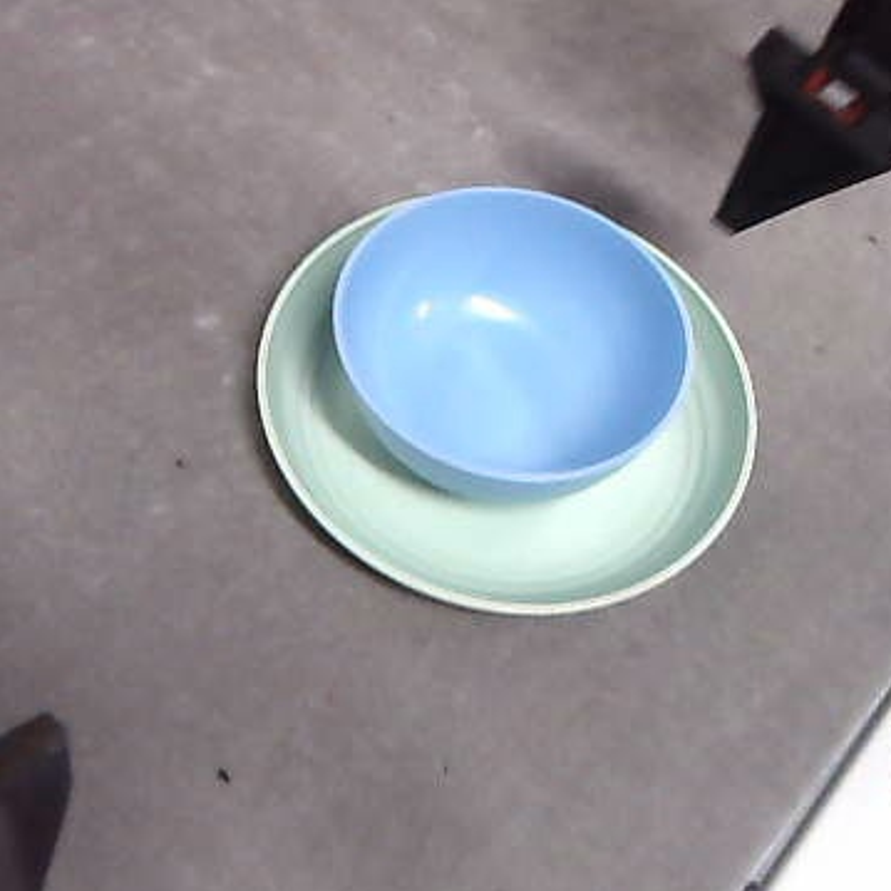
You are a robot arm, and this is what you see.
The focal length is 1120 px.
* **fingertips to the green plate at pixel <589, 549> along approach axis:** 11.4 in
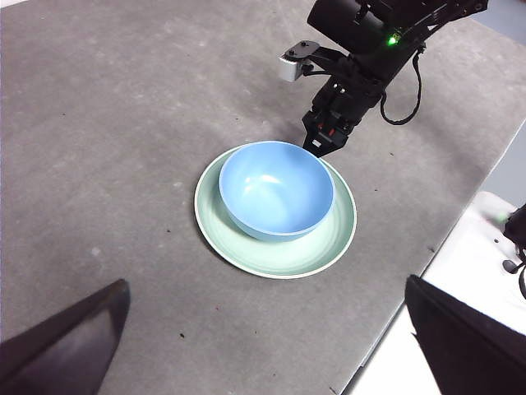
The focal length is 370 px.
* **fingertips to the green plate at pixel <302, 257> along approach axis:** 11.1 in
